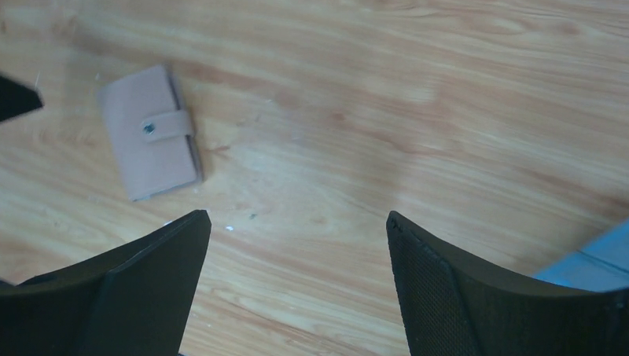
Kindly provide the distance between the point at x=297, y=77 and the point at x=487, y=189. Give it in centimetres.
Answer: ~18.0 cm
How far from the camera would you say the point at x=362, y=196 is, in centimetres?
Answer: ~28.7 cm
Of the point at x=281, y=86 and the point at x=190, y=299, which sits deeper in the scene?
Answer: the point at x=281, y=86
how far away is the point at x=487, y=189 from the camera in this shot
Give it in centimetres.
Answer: ~27.1 cm
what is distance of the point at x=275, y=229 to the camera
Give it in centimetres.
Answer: ~30.2 cm
